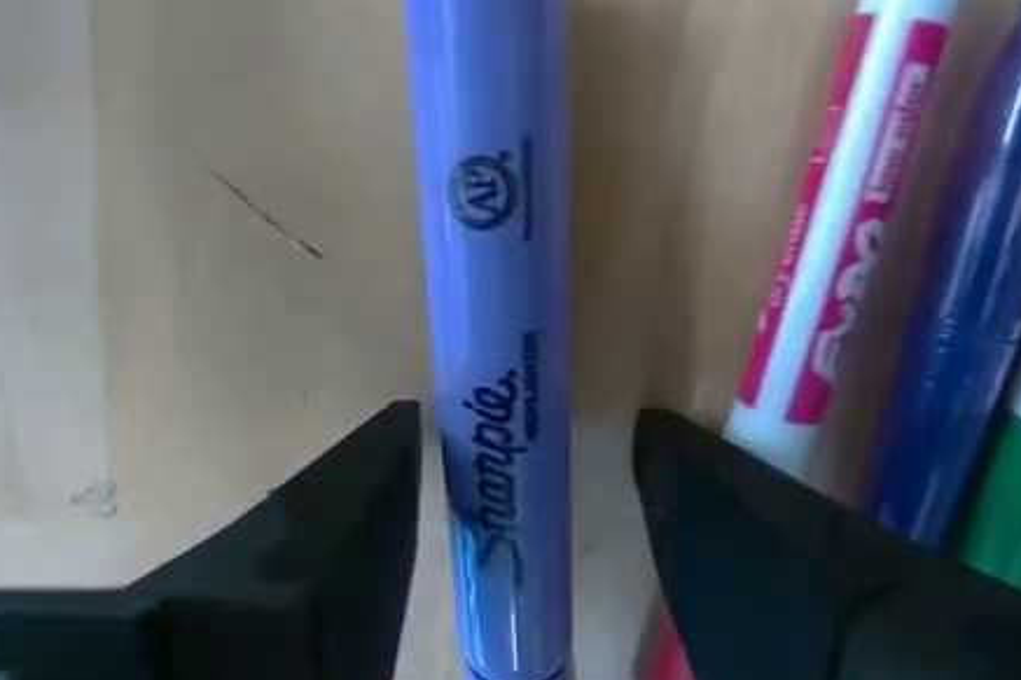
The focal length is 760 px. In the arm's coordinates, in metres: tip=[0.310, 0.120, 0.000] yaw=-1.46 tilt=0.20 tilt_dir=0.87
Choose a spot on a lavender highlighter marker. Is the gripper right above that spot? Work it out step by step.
Lavender highlighter marker: pixel (491, 283)
Going straight down, the gripper lands at: (547, 445)
Gap right in the image ≈ -0.005 m
Gap up in the image ≈ 0.028 m
Image right, in the arm's axes = (cos(yaw), sin(yaw)) = (cos(-1.46), sin(-1.46)) = (0.111, -0.994)
Image up, in the arm's axes = (-sin(yaw), cos(yaw)) = (0.994, 0.111)
Move = gap right * image right + gap up * image up = -0.005 * (0.111, -0.994) + 0.028 * (0.994, 0.111) = (0.027, 0.008) m
Target = tip + move = (0.310, 0.120) + (0.027, 0.008) = (0.337, 0.128) m
Distance to move = sqrt(0.027^2 + 0.008^2) = 0.028 m
Lined up (within 0.02 m)? 0.028 >= 0.02, so no
